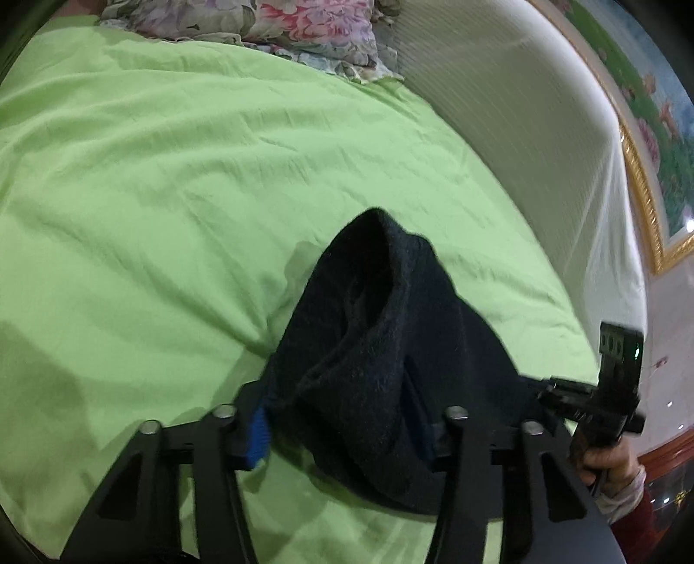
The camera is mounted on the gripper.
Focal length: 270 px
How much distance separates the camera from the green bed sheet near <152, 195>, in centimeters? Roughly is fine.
10 cm
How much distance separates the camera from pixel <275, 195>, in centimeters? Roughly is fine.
14 cm
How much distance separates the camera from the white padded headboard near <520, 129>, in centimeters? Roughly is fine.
39 cm
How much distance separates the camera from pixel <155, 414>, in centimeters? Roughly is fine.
8 cm
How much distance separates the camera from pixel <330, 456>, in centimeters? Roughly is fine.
10 cm
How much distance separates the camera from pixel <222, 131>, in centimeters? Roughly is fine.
14 cm
